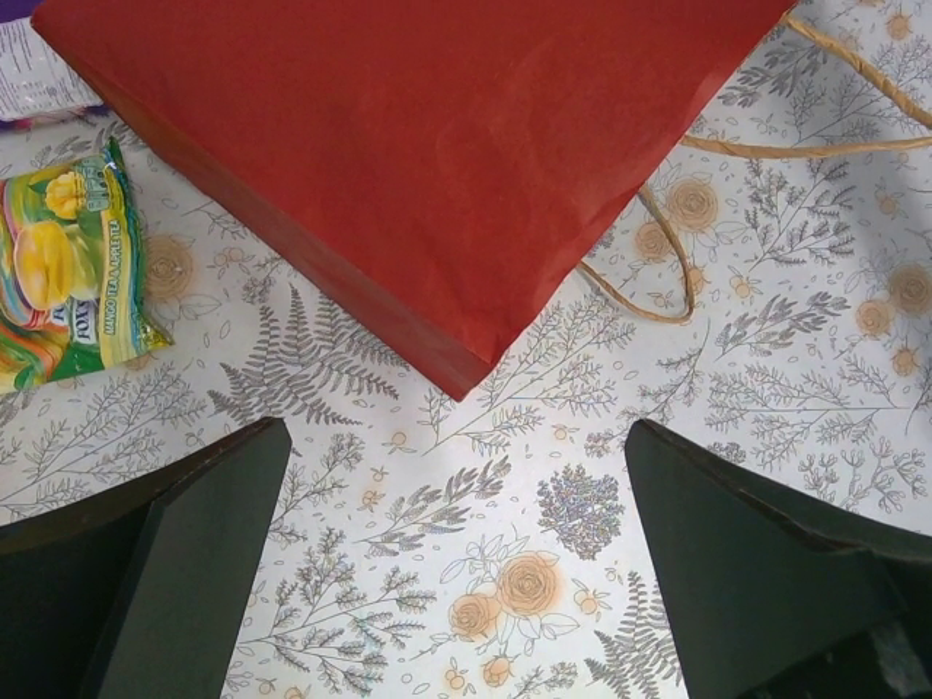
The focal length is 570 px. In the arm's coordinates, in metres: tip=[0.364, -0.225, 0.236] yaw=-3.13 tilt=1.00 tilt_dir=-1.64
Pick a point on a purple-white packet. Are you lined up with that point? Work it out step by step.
Purple-white packet: at (37, 73)
Spot straight below the gripper: (417, 427)
Error right in the image: about -0.234 m
Error up in the image: about 0.211 m
Image right, in the arm's axes = (cos(yaw), sin(yaw)) = (cos(-3.13), sin(-3.13)) = (-1.000, -0.012)
Image up, in the arm's axes = (-sin(yaw), cos(yaw)) = (0.012, -1.000)
Move = error right * image right + error up * image up = -0.234 * (-1.000, -0.012) + 0.211 * (0.012, -1.000) = (0.237, -0.208) m
Target = tip + move = (0.364, -0.225) + (0.237, -0.208) = (0.601, -0.433) m
Distance to move = sqrt(0.237^2 + (-0.208)^2) = 0.315 m
Lined up (within 0.02 m)? 0.315 >= 0.02, so no
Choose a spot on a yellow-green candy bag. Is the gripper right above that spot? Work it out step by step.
Yellow-green candy bag: at (66, 271)
Spot straight below the gripper: (417, 427)
Error right in the image: about -0.206 m
Error up in the image: about 0.088 m
Image right, in the arm's axes = (cos(yaw), sin(yaw)) = (cos(-3.13), sin(-3.13)) = (-1.000, -0.012)
Image up, in the arm's axes = (-sin(yaw), cos(yaw)) = (0.012, -1.000)
Move = error right * image right + error up * image up = -0.206 * (-1.000, -0.012) + 0.088 * (0.012, -1.000) = (0.207, -0.086) m
Target = tip + move = (0.364, -0.225) + (0.207, -0.086) = (0.571, -0.311) m
Distance to move = sqrt(0.207^2 + (-0.086)^2) = 0.224 m
Lined up (within 0.02 m)? 0.224 >= 0.02, so no
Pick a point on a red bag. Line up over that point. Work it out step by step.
Red bag: at (423, 160)
Spot straight below the gripper: (417, 427)
Error right in the image: about -0.007 m
Error up in the image: about 0.107 m
Image right, in the arm's axes = (cos(yaw), sin(yaw)) = (cos(-3.13), sin(-3.13)) = (-1.000, -0.012)
Image up, in the arm's axes = (-sin(yaw), cos(yaw)) = (0.012, -1.000)
Move = error right * image right + error up * image up = -0.007 * (-1.000, -0.012) + 0.107 * (0.012, -1.000) = (0.008, -0.107) m
Target = tip + move = (0.364, -0.225) + (0.008, -0.107) = (0.372, -0.332) m
Distance to move = sqrt(0.008^2 + (-0.107)^2) = 0.107 m
Lined up already (within 0.02 m)? 0.107 >= 0.02, so no
